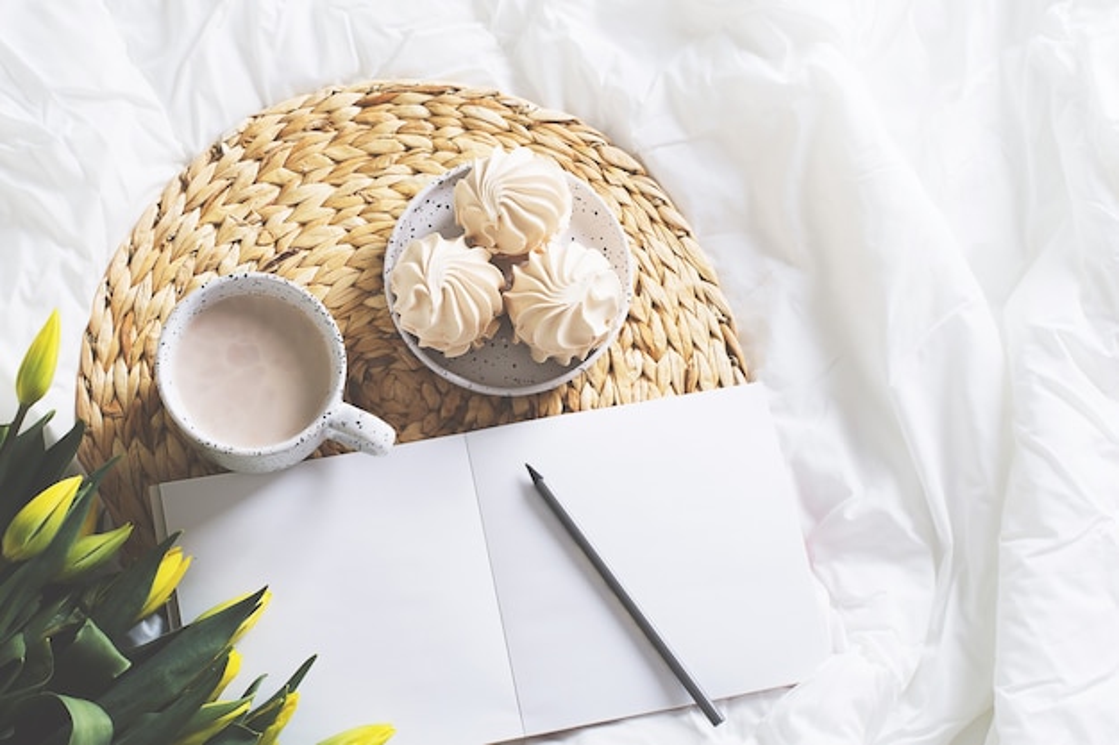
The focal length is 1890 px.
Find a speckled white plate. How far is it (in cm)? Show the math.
Position in the image: (501, 349)
Edges: (387, 295), (631, 286)
Size in pixels = √((631 - 387)² + (295 - 286)²) = 244 px
Real size ≈ 13.3 cm
Depth = focal length × real size / size in pixels = 1890 × 13.3 / 244 = 103.0 cm
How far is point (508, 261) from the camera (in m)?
1.019
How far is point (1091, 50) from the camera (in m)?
1.102
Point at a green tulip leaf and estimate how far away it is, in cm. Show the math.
Position in the image: (176, 663)
Edges: (111, 715), (263, 592)
Size in pixels = √((263 - 111)² + (715 - 592)²) = 196 px
Real size ≈ 9.1 cm
Depth = focal length × real size / size in pixels = 1890 × 9.1 / 196 = 87.8 cm
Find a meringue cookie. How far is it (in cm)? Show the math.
Position in the image: (447, 293)
Edges: (415, 240), (476, 345)
Size in pixels = √((476 - 415)² + (345 - 240)²) = 121 px
Real size ≈ 6.3 cm
Depth = focal length × real size / size in pixels = 1890 × 6.3 / 121 = 98.4 cm
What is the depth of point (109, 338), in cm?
101.5
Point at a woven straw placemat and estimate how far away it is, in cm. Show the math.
Position in the image: (335, 249)
Edges: (93, 302), (689, 233)
Size in pixels = √((689 - 93)² + (302 - 233)²) = 600 px
Real size ≈ 33.0 cm
Depth = focal length × real size / size in pixels = 1890 × 33.0 / 600 = 104.0 cm
